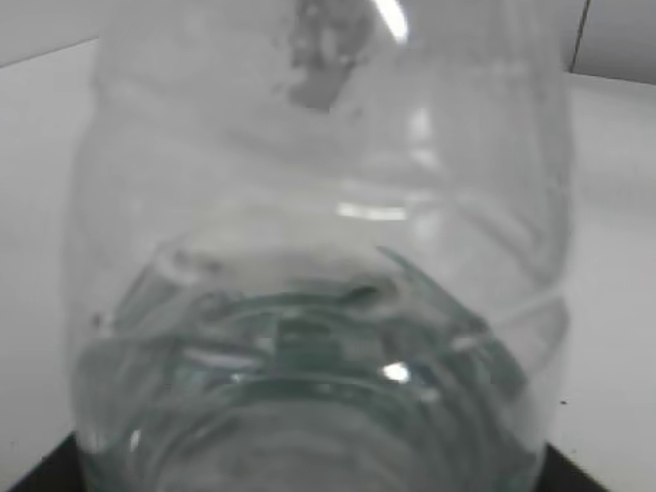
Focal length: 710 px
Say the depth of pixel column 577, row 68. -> 25.2 in
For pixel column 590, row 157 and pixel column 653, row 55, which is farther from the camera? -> pixel column 653, row 55
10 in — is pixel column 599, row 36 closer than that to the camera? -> no
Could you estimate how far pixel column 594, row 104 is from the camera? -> 20.6 in
